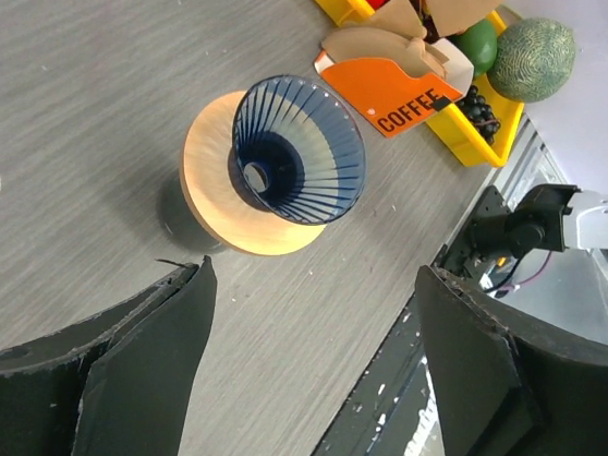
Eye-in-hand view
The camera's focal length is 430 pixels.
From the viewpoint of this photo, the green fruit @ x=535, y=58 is 58.7 cm away.
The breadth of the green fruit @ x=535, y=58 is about 10.7 cm.
